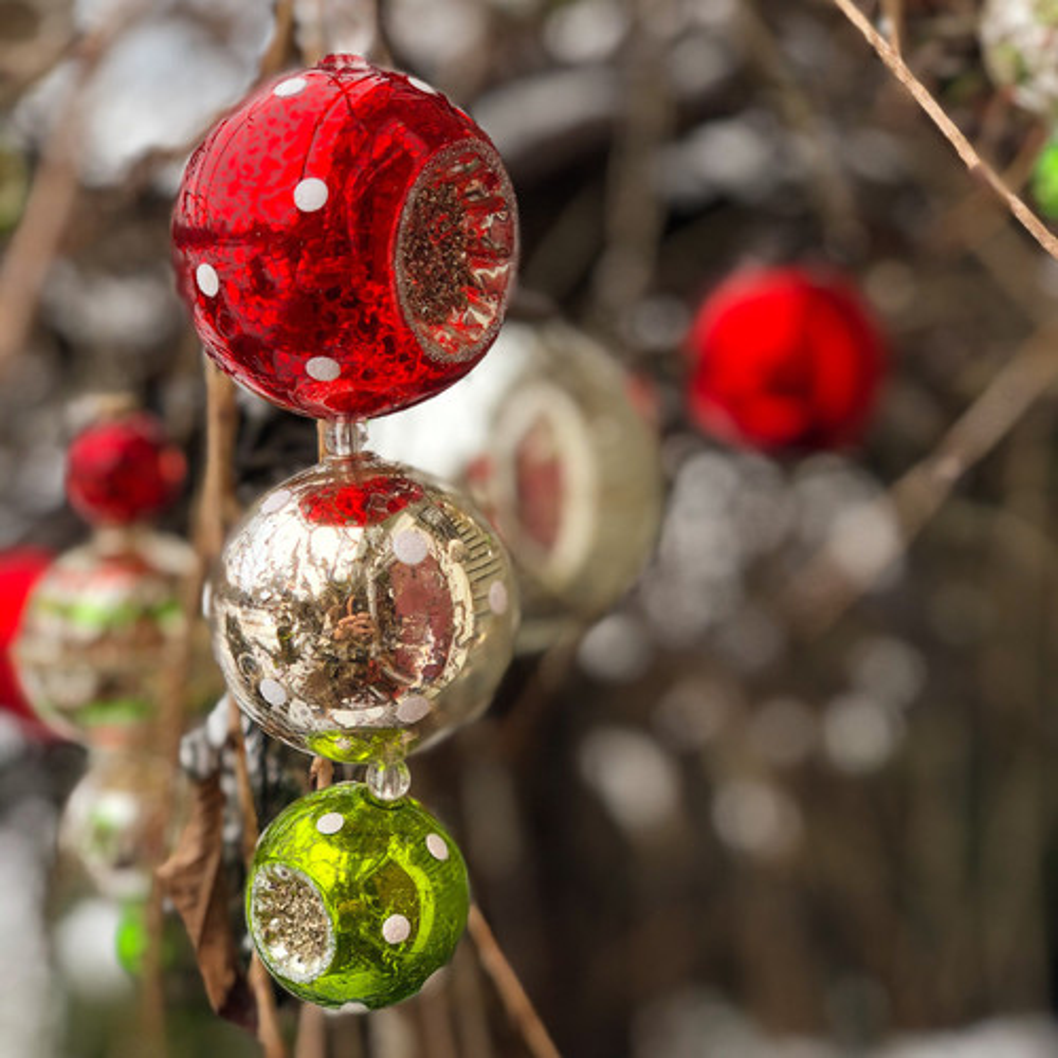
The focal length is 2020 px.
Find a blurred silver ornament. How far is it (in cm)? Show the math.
Position in the image: (111, 637)
Edges: (83, 741), (140, 527)
Apparent size = √((140 − 83)² + (741 − 527)²) = 221 px
Actual size ≈ 5.4 cm
Depth = focal length × actual size / apparent size = 2020 × 5.4 / 221 = 49.4 cm
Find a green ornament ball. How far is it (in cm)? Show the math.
Position in the image: (356, 898)
Edges: (257, 944), (458, 849)
Apparent size = √((458 − 257)² + (944 − 849)²) = 222 px
Actual size ≈ 3.6 cm
Depth = focal length × actual size / apparent size = 2020 × 3.6 / 222 = 32.8 cm
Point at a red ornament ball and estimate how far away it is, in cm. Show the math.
Position in the image: (348, 242)
Edges: (339, 56), (352, 415)
Apparent size = √((352 − 339)² + (415 − 56)²) = 359 px
Actual size ≈ 5.5 cm
Depth = focal length × actual size / apparent size = 2020 × 5.5 / 359 = 30.9 cm
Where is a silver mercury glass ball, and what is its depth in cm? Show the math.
Position in the image: (362, 610)
Edges: (214, 637), (513, 582)
Apparent size = √((513 − 214)² + (637 − 582)²) = 304 px
Actual size ≈ 4.8 cm
Depth = focal length × actual size / apparent size = 2020 × 4.8 / 304 = 31.9 cm
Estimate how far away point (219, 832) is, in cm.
38.7
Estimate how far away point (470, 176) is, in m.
0.31
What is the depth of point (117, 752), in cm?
51.6
